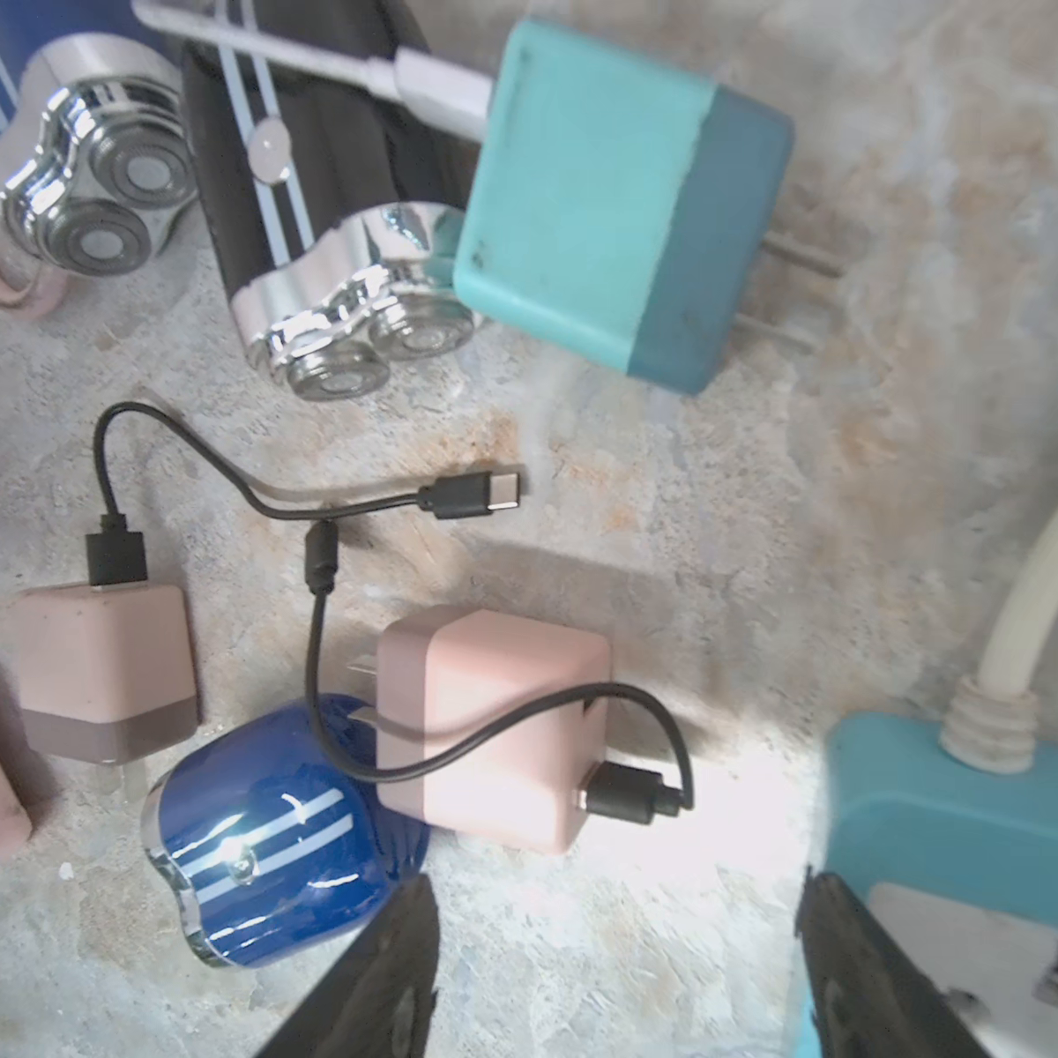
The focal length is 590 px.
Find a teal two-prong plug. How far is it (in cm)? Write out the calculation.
Position in the image: (629, 174)
Endpoints: (479, 160), (753, 255)
Apparent size = sqrt((753 - 479)**2 + (255 - 160)**2) = 290 px
Real size ~ 4.5 cm
Depth = focal length * real size / apparent size = 590 * 4.5 / 290 = 9.2 cm
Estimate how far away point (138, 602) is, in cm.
16.7
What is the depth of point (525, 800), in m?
0.119
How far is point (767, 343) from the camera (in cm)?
11.6
